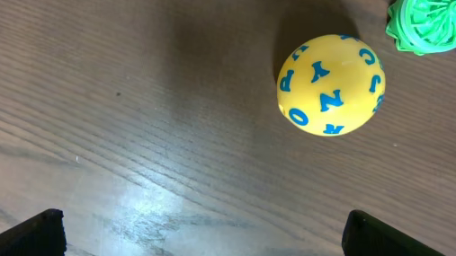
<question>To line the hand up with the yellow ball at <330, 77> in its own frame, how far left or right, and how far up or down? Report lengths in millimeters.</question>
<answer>75 millimeters right, 22 millimeters up.</answer>
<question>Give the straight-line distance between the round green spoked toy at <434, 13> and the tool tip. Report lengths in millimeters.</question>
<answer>222 millimeters.</answer>
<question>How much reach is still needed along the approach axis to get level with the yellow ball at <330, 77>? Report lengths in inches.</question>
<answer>3.6 inches.</answer>
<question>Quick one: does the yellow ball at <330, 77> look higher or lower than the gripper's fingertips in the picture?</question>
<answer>Higher.</answer>
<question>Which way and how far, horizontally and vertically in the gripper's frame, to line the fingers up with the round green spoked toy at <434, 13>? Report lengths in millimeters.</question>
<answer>162 millimeters right, 53 millimeters up.</answer>
